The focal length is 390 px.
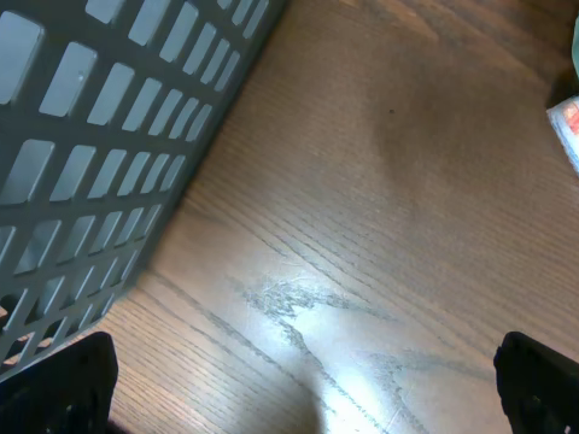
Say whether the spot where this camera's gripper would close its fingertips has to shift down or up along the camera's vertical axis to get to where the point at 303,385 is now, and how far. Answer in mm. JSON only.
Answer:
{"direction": "down", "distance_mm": 91}

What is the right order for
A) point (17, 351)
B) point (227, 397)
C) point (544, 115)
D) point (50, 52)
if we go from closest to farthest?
point (50, 52), point (17, 351), point (544, 115), point (227, 397)

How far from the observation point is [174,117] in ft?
0.688

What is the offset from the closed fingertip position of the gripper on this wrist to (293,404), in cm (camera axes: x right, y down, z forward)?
(0.1, 10.6, 19.7)

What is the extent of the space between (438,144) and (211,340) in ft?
0.724

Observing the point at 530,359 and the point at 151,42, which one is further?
the point at 151,42

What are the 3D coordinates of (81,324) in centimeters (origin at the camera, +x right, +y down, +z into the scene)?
(-13.2, 6.9, 25.2)

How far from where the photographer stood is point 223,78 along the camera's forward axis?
240mm

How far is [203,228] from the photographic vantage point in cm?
30.2

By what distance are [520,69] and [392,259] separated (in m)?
0.149

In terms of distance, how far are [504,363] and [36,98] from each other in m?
0.154

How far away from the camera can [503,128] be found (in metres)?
0.249

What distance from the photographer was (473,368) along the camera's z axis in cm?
26.1

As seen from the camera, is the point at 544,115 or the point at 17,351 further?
the point at 544,115

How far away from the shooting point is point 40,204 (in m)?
0.154

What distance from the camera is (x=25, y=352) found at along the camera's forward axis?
204 mm

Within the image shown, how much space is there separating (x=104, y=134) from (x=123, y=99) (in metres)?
0.017

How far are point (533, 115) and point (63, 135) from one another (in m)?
0.262

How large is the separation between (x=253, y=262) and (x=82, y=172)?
0.144 metres

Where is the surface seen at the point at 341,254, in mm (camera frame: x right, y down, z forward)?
(38, 27, 278)

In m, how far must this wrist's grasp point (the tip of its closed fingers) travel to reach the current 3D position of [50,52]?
0.116

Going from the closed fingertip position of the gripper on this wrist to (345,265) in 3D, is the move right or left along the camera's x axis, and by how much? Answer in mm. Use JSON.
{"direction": "right", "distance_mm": 38}

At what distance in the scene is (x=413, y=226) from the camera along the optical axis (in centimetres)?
26.6

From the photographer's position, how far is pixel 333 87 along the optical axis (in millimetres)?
274

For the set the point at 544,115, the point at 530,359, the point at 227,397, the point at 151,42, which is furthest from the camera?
the point at 227,397

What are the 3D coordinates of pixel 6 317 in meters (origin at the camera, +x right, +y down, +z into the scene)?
(-0.127, 0.045, 0.178)

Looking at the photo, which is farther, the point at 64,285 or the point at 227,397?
the point at 227,397
